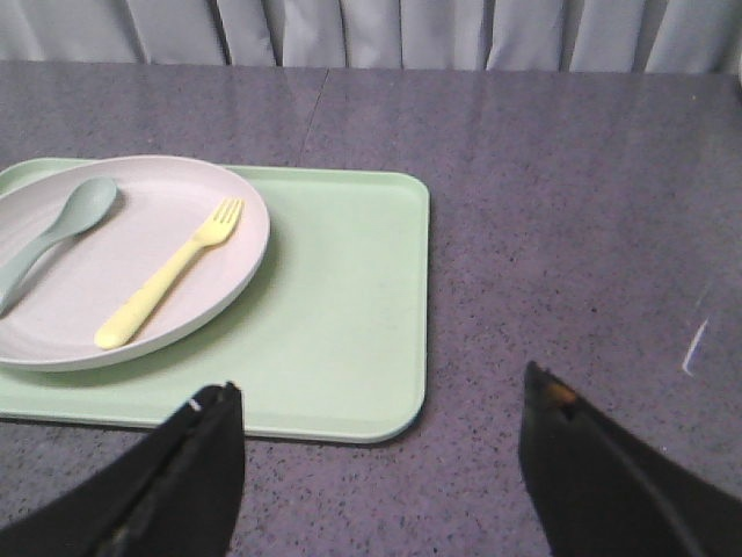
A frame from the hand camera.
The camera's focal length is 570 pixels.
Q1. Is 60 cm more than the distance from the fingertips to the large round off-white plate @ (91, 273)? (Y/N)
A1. Y

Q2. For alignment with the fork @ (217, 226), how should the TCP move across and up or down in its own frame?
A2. The gripper should go 12.2 cm left and 5.7 cm down.

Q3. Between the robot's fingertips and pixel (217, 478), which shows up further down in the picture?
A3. Pixel (217, 478) is further down in the picture.

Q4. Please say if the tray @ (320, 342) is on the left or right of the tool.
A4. Looks like left.

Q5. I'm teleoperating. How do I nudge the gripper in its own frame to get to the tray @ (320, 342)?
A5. The TCP reaches the tray @ (320, 342) after a tool-frame translation of 3.5 cm left, 10.5 cm down and 22.8 cm forward.

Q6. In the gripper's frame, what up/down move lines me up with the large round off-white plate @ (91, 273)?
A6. It's 8.1 cm down.

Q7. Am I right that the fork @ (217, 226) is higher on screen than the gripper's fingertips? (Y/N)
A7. Y.

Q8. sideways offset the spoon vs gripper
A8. Estimate: 22.6 cm left.

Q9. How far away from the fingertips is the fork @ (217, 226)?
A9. approx 35.5 cm

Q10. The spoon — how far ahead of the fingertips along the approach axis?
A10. Approx. 34.4 cm.

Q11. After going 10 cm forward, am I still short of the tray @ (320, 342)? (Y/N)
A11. Y

